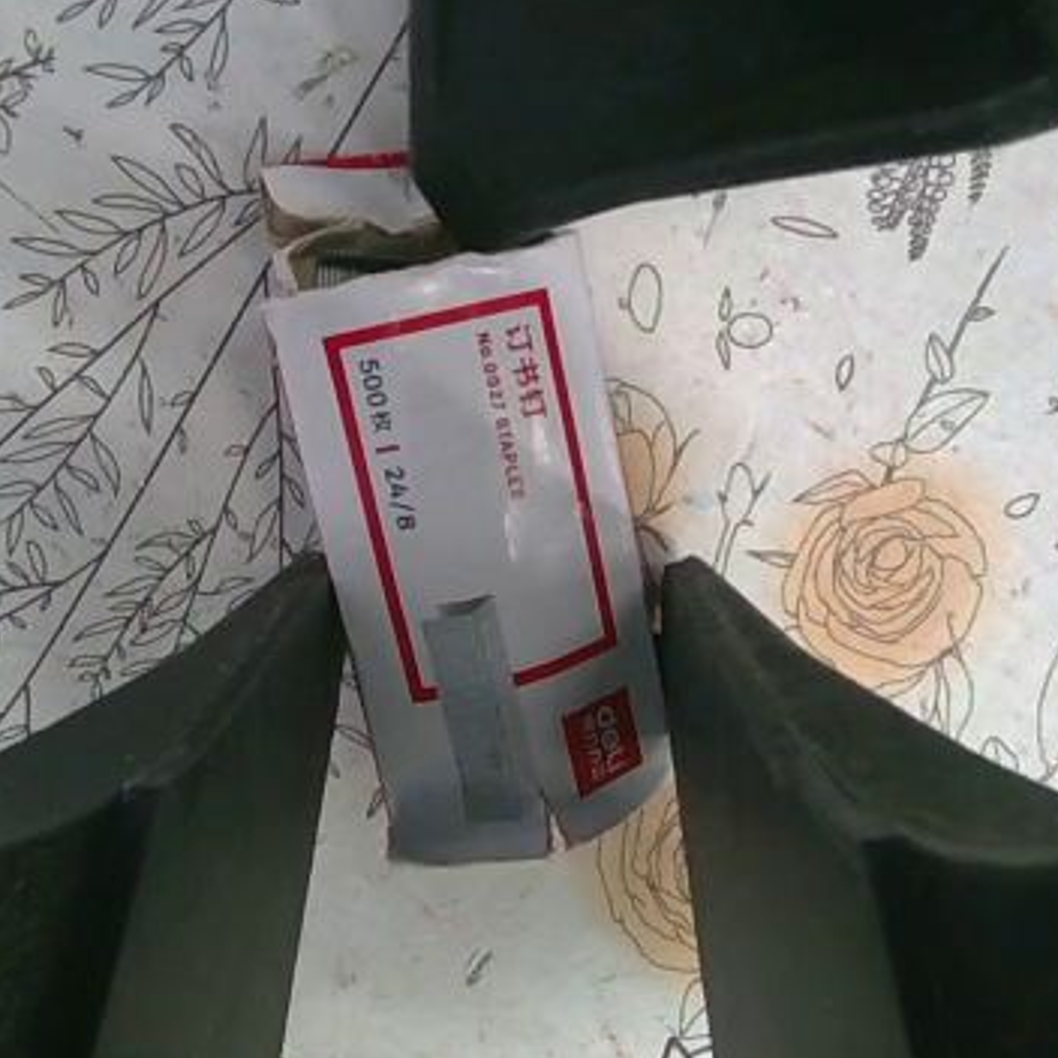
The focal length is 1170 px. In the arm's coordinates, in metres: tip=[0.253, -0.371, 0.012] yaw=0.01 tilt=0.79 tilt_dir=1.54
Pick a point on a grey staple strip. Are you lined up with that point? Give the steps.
Grey staple strip: pixel (458, 716)
Going straight down, the gripper lands at: (497, 579)
Offset right in the picture: about -0.005 m
Offset up in the picture: about -0.012 m
Picture right, in the arm's axes = (cos(yaw), sin(yaw)) = (cos(0.01), sin(0.01)) = (1.000, 0.010)
Picture up, in the arm's axes = (-sin(yaw), cos(yaw)) = (-0.010, 1.000)
Move = offset right * picture right + offset up * picture up = -0.005 * (1.000, 0.010) + (-0.012) * (-0.010, 1.000) = (-0.005, -0.012) m
Goal = tip + move = (0.253, -0.371) + (-0.005, -0.012) = (0.248, -0.383) m
Distance to move = sqrt((-0.005)^2 + (-0.012)^2) = 0.013 m
Lined up (within 0.02 m)? 0.013 < 0.02, so yes
